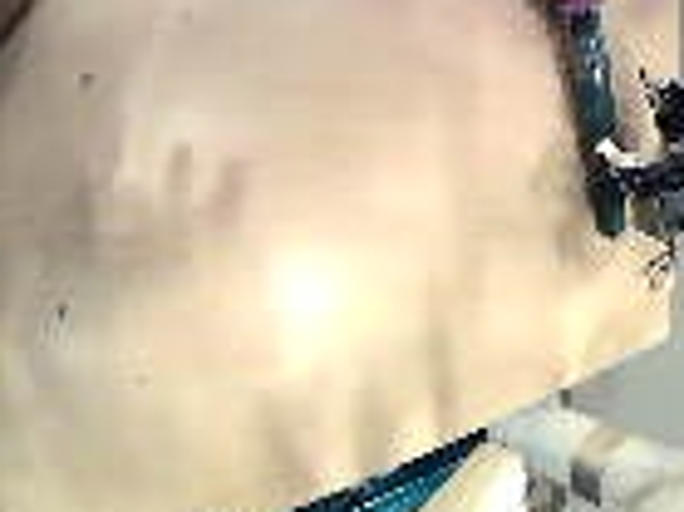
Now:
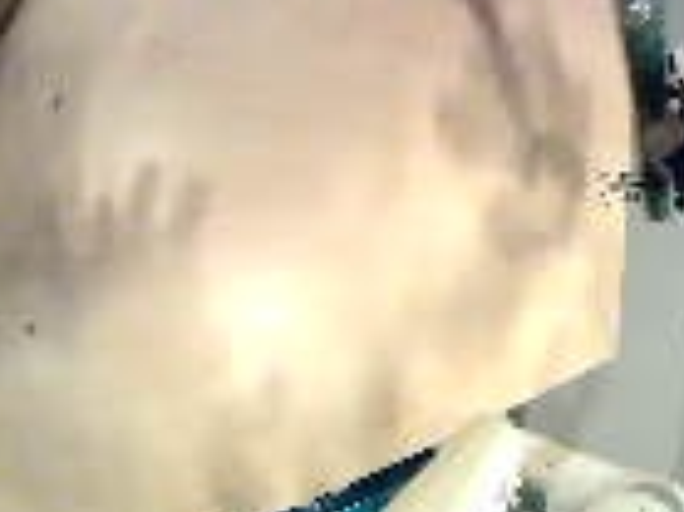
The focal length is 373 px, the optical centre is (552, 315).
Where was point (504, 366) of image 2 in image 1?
[554, 349]
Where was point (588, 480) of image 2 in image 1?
[637, 468]
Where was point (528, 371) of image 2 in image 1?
[580, 352]
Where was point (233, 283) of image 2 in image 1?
[275, 265]
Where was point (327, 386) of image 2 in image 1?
[374, 368]
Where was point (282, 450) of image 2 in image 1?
[329, 434]
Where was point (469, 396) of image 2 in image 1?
[521, 377]
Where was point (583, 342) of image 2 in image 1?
[635, 322]
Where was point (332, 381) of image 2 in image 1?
[379, 363]
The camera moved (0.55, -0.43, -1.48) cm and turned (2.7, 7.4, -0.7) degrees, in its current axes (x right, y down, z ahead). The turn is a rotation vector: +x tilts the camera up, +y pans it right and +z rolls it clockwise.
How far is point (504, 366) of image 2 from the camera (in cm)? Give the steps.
Same point in image 1: (554, 349)
Lens distortion: small
Without the rotation = (554, 349) rotated by (-2.7, -7.4, 0.7) degrees = (505, 367)
Disparity in x = 505 - 504 = 1 px, too small to triangulate
Estimated depth ≈ 47.0 cm
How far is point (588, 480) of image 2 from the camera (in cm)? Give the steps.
Same point in image 1: (637, 468)
Lens distortion: too large to triangulate
Estimated depth ≈ 36.4 cm
